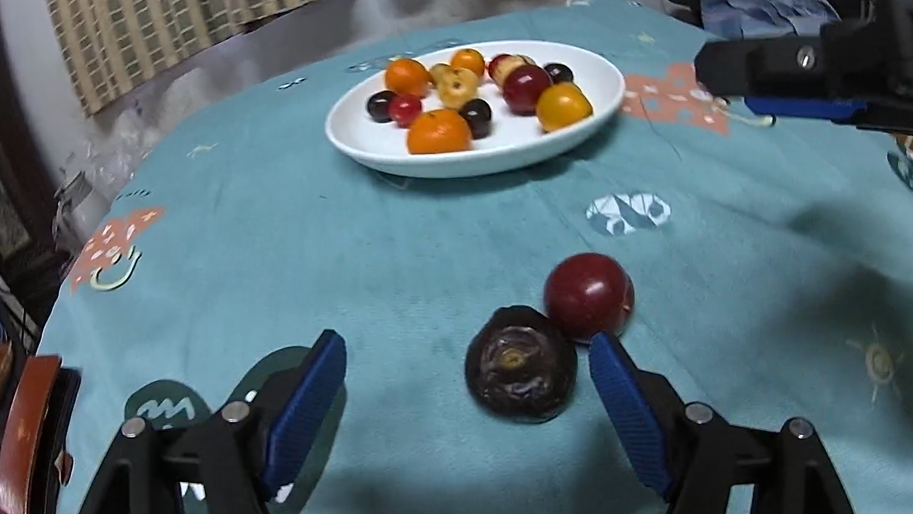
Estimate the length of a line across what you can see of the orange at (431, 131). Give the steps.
Actual size ≈ 4.2 cm
Opposite edges: (407, 134), (469, 128)
Size in the image = √((469 - 407)² + (134 - 128)²) = 62 px
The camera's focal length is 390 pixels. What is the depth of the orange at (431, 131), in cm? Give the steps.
Depth = focal length · actual size / size in the image = 390 · 4.2 / 62 = 26.4 cm
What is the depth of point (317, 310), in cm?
19.8
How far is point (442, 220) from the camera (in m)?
0.238
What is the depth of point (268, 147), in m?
0.365
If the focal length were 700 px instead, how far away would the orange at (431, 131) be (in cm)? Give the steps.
Depth = focal length · actual size / size in the image = 700 · 4.2 / 62 = 47.4 cm
